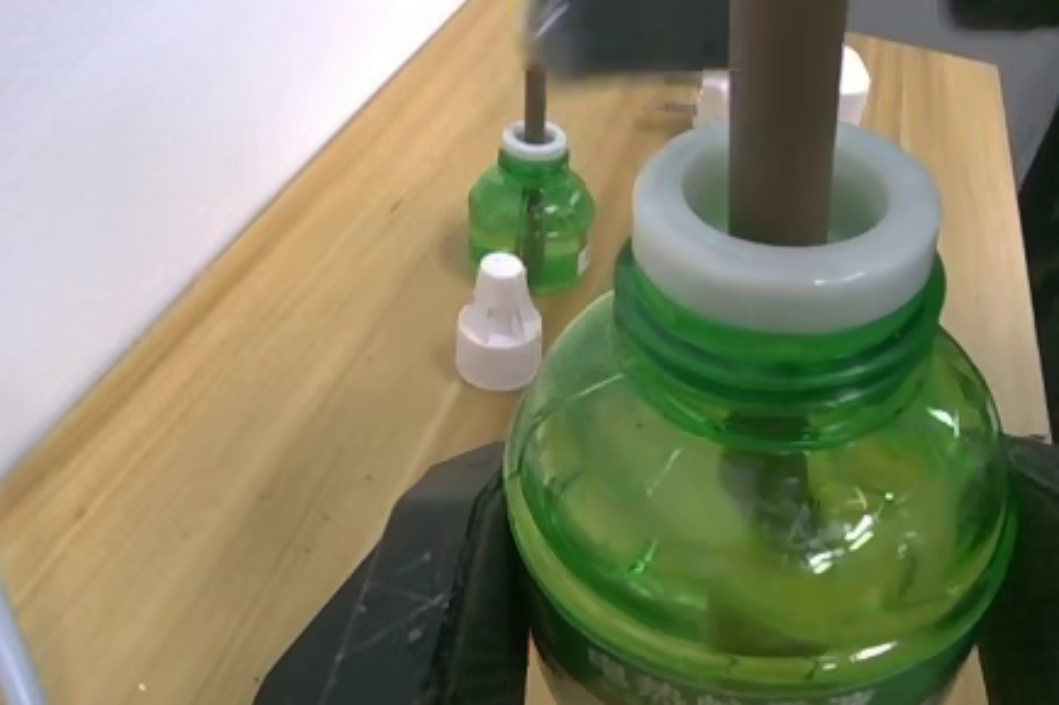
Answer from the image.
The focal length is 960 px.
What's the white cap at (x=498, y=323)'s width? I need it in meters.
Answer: 0.025
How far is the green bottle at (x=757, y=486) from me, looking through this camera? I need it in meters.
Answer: 0.069
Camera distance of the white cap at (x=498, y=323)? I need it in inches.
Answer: 11.8
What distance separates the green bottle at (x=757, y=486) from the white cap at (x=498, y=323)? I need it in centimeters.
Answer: 23.9
